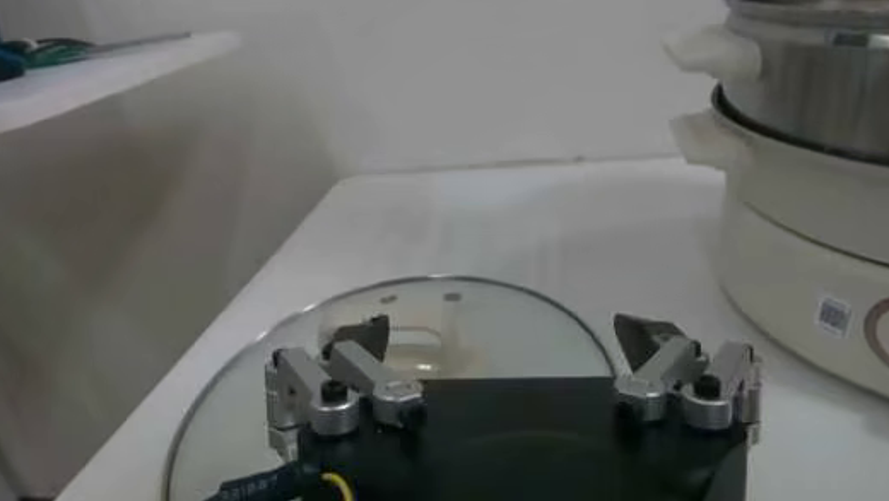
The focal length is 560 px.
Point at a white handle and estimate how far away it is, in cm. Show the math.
Position in the image: (717, 53)
Opposite edges: (665, 53), (759, 53)
Size in pixels = 759 - 665 = 94 px
Physical size ~ 5.6 cm
Distance = focal length * physical size / size in pixels = 560 * 5.6 / 94 = 33.4 cm
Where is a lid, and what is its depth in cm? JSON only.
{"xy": [477, 329], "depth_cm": 42.3}
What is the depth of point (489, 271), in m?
0.508
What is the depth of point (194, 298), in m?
0.889
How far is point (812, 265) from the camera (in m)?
0.323
